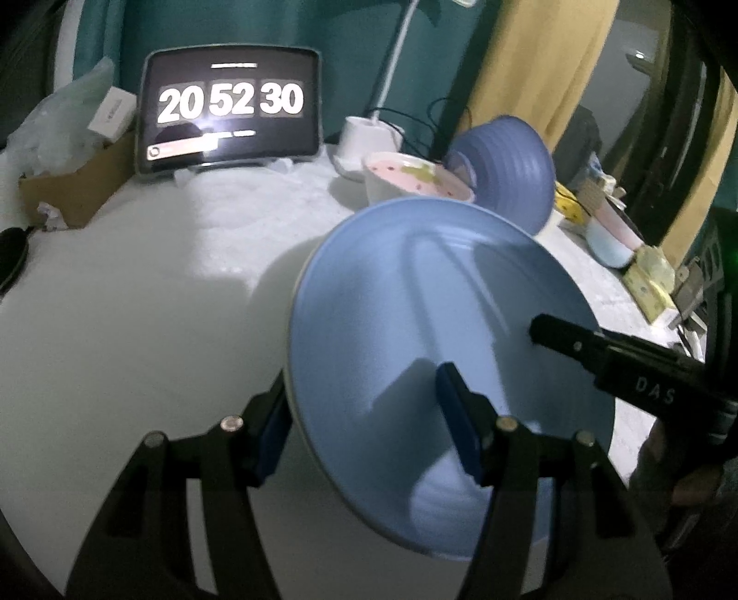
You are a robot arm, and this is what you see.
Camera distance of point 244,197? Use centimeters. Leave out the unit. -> 26.4
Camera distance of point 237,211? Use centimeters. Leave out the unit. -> 24.4
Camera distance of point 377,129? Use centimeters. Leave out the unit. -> 34.6
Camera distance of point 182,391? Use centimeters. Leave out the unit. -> 12.5
